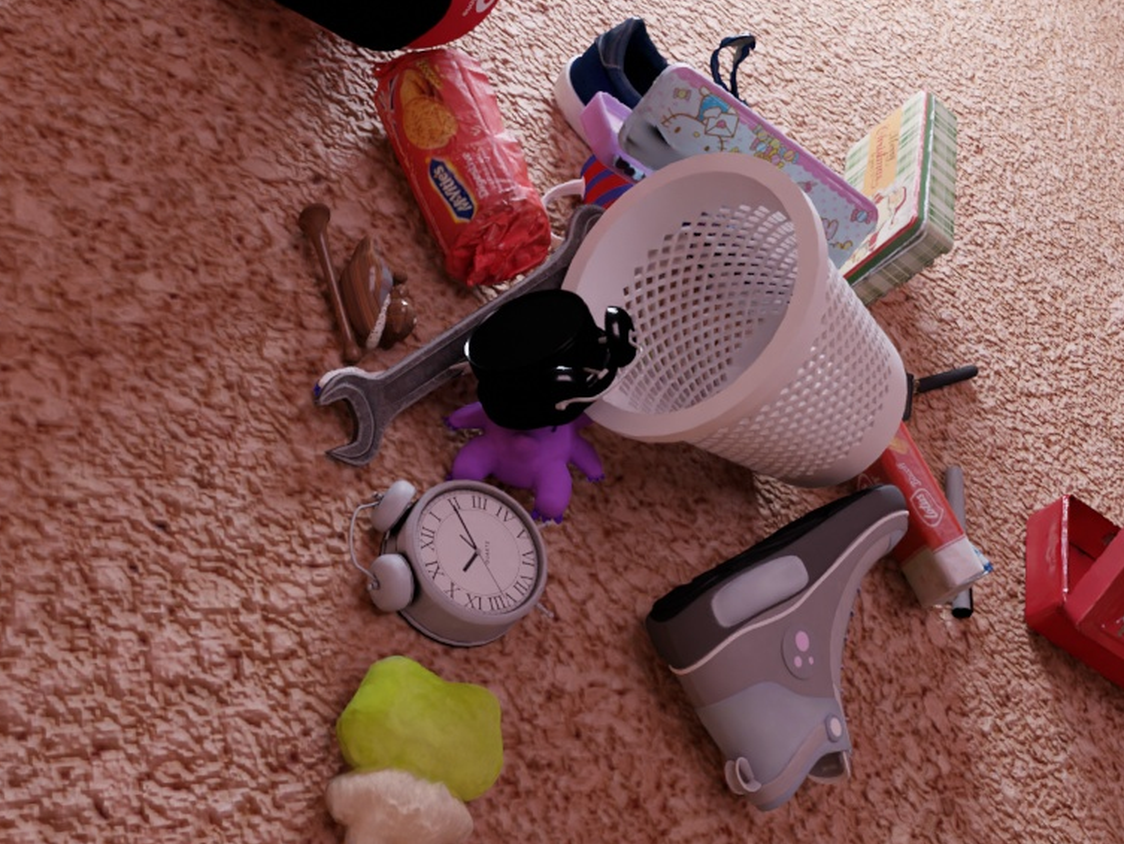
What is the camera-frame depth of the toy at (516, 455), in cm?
86.2
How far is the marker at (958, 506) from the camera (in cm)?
111.6
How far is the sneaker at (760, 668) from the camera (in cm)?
91.8
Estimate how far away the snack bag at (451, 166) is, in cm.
93.8
